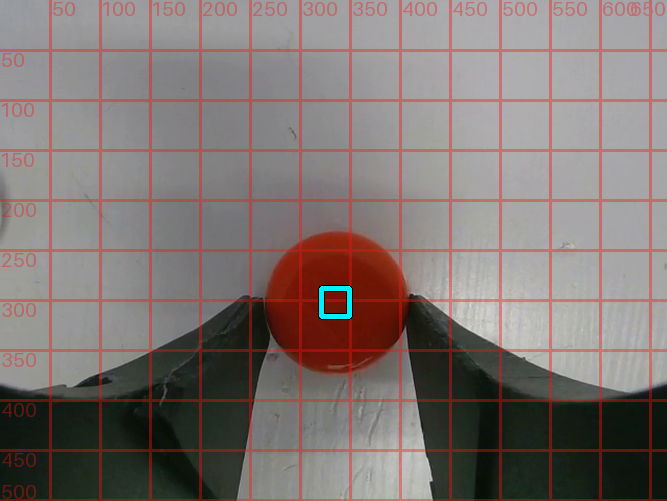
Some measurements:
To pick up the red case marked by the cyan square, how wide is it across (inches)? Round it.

2

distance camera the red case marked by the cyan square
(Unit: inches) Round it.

5

